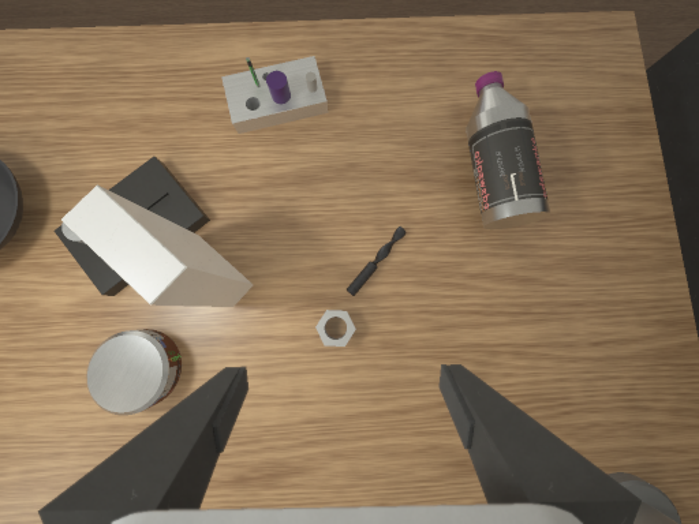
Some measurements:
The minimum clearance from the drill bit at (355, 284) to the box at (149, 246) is 109 millimeters.
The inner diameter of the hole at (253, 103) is 18 millimeters.
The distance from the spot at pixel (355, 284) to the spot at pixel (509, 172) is 202 millimeters.
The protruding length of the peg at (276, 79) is 26 millimeters.
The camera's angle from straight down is 8 degrees.
